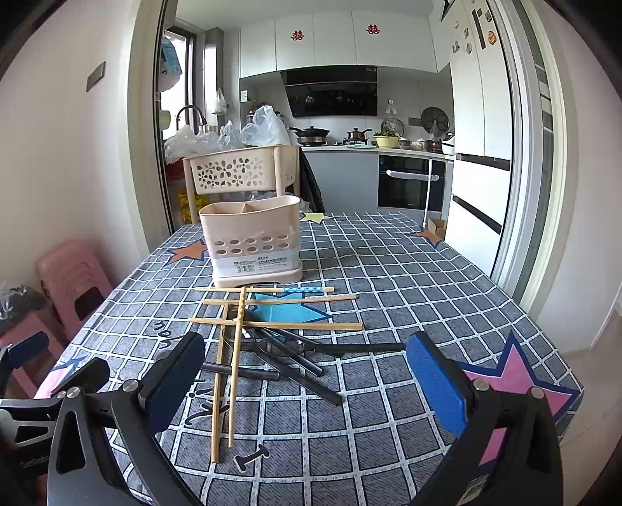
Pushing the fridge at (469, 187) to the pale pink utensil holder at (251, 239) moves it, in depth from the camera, closer
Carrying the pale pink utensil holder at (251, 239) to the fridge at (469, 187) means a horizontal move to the right in the frame.
